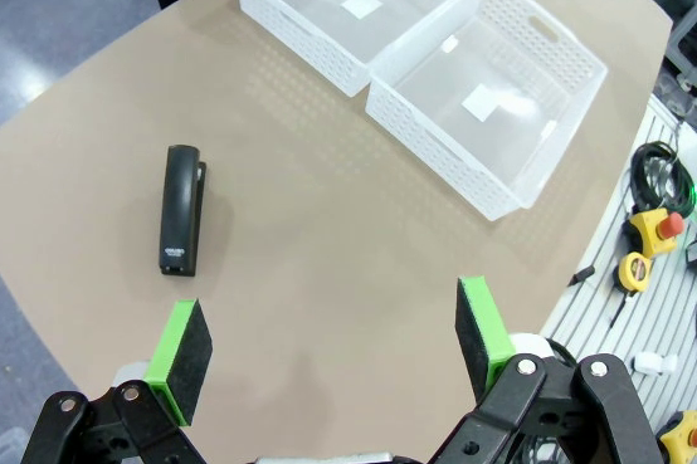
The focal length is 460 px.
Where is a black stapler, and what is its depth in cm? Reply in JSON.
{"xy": [184, 187], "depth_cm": 40.1}
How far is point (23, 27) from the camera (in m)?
1.670
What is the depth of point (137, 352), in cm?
38.3
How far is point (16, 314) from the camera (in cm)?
119.6
